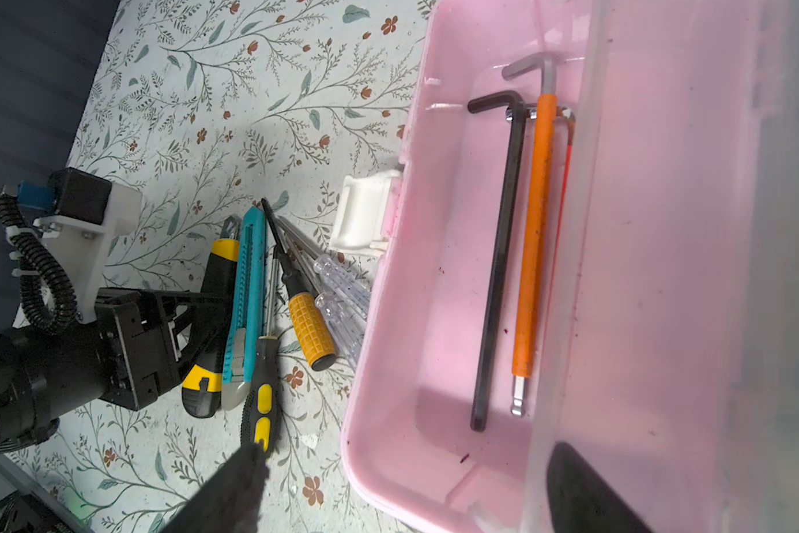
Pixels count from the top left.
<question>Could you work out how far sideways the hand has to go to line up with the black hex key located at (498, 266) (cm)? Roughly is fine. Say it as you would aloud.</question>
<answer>right six centimetres</answer>
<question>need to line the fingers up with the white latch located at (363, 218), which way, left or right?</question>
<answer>left</answer>
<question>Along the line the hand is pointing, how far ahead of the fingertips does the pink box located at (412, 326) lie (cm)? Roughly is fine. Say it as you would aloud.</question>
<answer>thirteen centimetres</answer>
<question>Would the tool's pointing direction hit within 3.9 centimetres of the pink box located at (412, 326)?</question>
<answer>nope</answer>
